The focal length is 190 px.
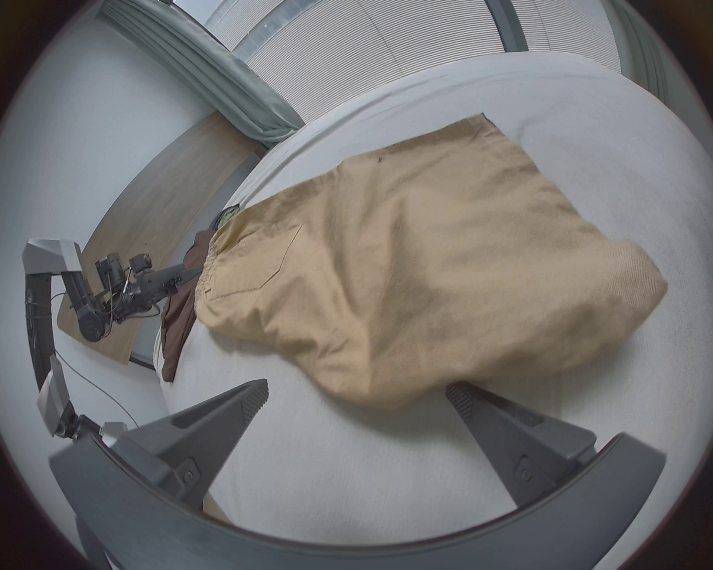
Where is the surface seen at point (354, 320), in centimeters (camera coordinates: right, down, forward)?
(-0.1, 2.2, 12.4)

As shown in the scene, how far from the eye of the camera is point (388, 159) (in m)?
0.199

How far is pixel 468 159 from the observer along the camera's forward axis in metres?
0.149

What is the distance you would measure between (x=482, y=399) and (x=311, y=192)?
0.925ft

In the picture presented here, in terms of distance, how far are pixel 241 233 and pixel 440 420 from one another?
360 mm

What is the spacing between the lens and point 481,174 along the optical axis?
13.2 cm

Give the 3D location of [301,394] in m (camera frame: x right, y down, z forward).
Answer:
(-0.042, 0.085, 0.136)

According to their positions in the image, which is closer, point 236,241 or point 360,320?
point 360,320

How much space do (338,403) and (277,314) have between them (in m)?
0.086

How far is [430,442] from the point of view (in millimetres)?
79

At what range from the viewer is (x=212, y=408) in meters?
0.050

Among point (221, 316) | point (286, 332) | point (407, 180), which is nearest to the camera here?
point (286, 332)

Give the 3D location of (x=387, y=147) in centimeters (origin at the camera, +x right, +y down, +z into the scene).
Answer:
(3.9, -16.8, 20.0)

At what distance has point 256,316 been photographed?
0.535 feet

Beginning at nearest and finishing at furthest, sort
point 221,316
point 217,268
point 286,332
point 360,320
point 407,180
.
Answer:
point 360,320 < point 286,332 < point 407,180 < point 221,316 < point 217,268

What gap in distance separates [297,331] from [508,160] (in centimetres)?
23.2

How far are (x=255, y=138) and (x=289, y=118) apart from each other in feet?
0.812

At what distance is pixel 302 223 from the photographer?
0.235 m

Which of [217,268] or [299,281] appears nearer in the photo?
[299,281]

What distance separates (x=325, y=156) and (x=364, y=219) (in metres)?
0.303

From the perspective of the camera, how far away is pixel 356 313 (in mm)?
127

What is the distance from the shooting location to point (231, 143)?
2.890 ft

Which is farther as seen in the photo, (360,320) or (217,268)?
(217,268)
